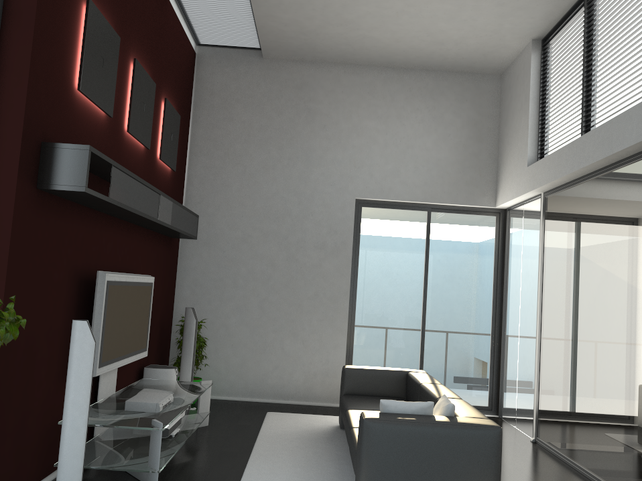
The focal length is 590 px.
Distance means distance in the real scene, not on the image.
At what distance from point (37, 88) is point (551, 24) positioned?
5.27 meters

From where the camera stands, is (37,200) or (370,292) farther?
(370,292)

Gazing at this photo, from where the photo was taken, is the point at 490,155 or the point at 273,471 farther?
the point at 490,155

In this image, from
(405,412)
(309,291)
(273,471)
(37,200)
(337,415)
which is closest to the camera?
(37,200)

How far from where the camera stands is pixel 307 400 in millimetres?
7584

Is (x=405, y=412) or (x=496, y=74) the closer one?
(x=405, y=412)

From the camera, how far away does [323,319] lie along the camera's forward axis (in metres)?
7.67

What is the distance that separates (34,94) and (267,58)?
15.4 feet

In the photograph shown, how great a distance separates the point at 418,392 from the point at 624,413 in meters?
1.75

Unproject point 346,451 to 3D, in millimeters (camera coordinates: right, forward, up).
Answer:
(236, 5435, -1932)

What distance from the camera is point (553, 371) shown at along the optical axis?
6.00m

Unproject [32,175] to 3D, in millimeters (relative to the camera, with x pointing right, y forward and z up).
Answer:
(-1786, 3688, 400)

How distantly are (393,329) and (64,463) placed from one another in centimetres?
478

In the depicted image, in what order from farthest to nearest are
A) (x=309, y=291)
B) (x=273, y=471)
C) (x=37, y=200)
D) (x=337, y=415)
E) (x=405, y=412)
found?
(x=309, y=291)
(x=337, y=415)
(x=273, y=471)
(x=405, y=412)
(x=37, y=200)

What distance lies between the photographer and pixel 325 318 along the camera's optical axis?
25.2 feet

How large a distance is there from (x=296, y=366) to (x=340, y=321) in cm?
80

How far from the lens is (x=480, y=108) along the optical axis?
26.0 feet

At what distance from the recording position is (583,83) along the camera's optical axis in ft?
18.5

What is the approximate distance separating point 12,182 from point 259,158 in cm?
451

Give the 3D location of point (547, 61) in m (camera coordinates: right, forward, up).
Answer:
(2.54, 6.63, 2.01)

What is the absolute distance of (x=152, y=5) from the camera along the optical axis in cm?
589

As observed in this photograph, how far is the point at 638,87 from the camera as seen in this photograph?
4642mm

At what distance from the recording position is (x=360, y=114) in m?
7.90
